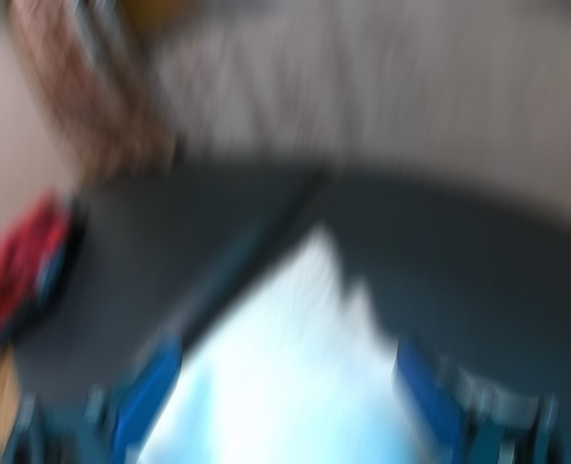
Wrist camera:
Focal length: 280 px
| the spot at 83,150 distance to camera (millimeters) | 658 |
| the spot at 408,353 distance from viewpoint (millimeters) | 98 |
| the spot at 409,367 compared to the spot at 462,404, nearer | spot at 462,404 |
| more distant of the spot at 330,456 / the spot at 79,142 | spot at 79,142 |
